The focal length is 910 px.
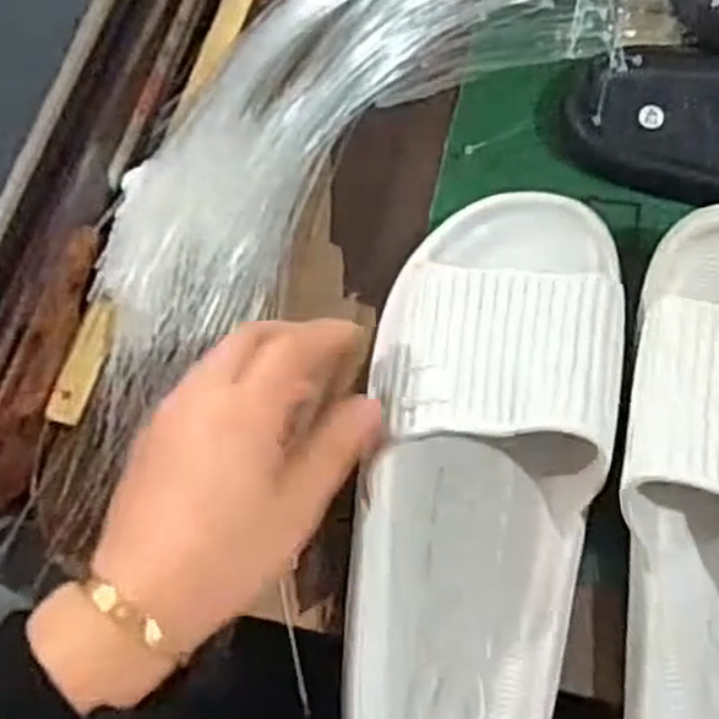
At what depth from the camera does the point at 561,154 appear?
0.482m

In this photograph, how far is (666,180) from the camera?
1.522ft

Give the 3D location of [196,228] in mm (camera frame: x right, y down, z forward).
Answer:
(-82, -68, 478)

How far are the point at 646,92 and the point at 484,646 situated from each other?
29.7 centimetres

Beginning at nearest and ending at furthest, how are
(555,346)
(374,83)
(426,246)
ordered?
(555,346)
(426,246)
(374,83)

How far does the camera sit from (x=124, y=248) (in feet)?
1.545

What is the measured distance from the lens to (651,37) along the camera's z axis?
0.495 m

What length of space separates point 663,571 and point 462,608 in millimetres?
90

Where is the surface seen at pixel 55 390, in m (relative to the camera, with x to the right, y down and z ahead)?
(-0.143, 0.013, 0.467)

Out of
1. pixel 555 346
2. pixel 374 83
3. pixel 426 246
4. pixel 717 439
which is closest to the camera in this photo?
pixel 717 439

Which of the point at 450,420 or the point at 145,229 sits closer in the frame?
the point at 450,420

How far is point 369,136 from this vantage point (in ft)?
1.641

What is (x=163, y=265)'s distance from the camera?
474 mm

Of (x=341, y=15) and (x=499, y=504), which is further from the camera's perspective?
(x=341, y=15)

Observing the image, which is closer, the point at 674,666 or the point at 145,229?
the point at 674,666

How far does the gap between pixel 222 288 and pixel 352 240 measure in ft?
0.236

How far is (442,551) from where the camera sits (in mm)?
414

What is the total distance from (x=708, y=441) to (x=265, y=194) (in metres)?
0.261

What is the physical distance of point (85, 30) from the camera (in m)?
0.422

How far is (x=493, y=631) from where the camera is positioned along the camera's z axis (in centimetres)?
40.4

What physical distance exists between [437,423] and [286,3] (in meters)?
0.274

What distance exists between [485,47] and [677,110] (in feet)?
0.381

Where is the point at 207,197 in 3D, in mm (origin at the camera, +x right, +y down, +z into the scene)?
(-77, -85, 483)
